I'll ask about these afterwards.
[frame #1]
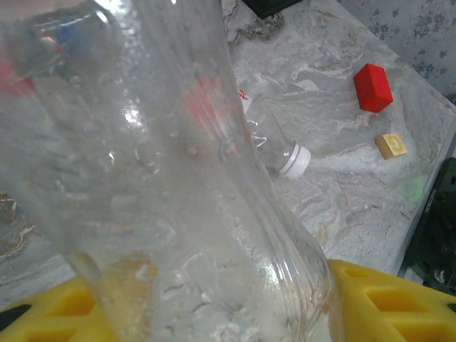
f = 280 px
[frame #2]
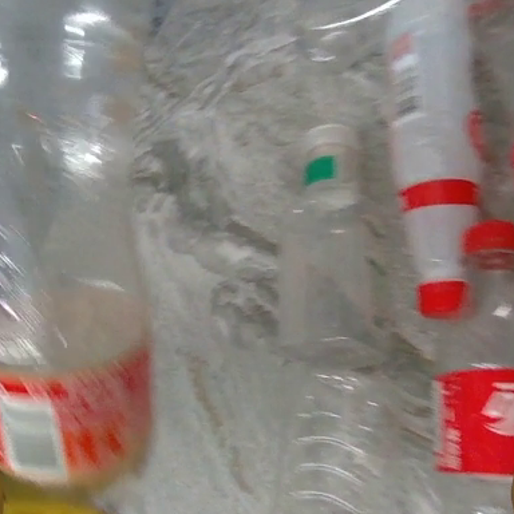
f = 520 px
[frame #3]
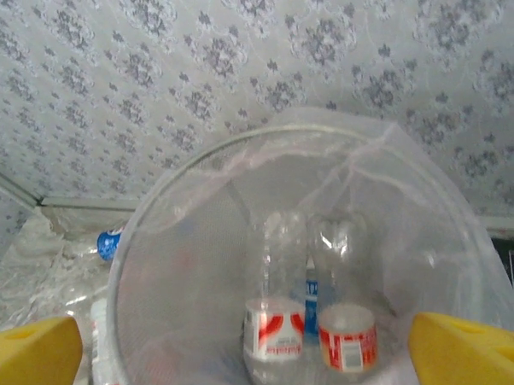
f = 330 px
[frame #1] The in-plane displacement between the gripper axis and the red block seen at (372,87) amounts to 183 mm to the right and 14 mm up.
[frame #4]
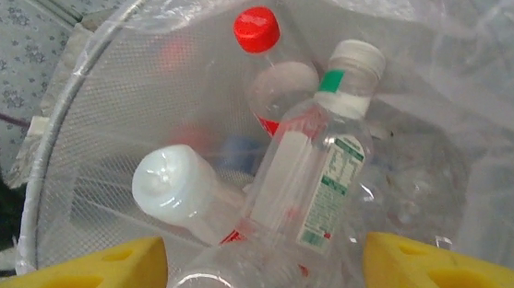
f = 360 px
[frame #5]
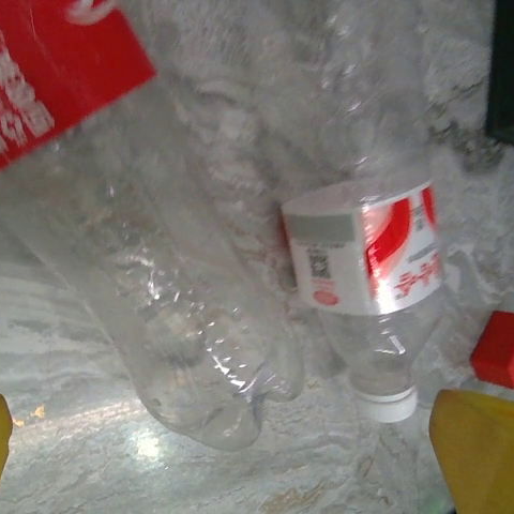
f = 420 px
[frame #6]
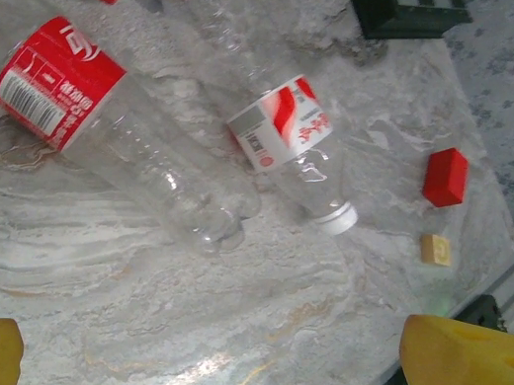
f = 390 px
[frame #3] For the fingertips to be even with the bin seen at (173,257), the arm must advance 201 mm.
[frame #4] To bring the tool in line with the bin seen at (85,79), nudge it left.
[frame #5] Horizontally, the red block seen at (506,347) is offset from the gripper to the right.
